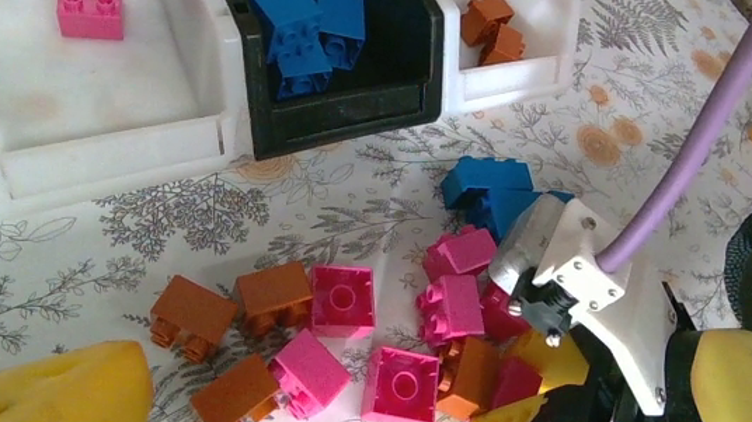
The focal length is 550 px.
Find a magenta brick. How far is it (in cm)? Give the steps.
Pixel: (307, 372)
Edges: (280, 352), (330, 402)
Size in the image = sqrt((330 - 280)^2 + (402 - 352)^2) = 71 px
Actual size: about 3.0 cm
Distance from the camera = focal length * actual size / size in the image = 550 * 3.0 / 71 = 23.2 cm
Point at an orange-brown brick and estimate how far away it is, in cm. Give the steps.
Pixel: (191, 316)
Edges: (155, 303), (221, 336)
Size in the image = sqrt((221 - 155)^2 + (336 - 303)^2) = 74 px
Actual size: about 3.1 cm
Distance from the camera = focal length * actual size / size in the image = 550 * 3.1 / 74 = 23.0 cm
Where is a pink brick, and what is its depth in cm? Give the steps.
Pixel: (400, 383)
Edges: (367, 382), (436, 393)
Size in the image = sqrt((436 - 367)^2 + (393 - 382)^2) = 70 px
Actual size: about 3.4 cm
Distance from the camera = focal length * actual size / size in the image = 550 * 3.4 / 70 = 26.7 cm
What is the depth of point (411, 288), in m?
0.312
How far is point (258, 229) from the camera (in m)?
0.297
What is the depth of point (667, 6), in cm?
58.8
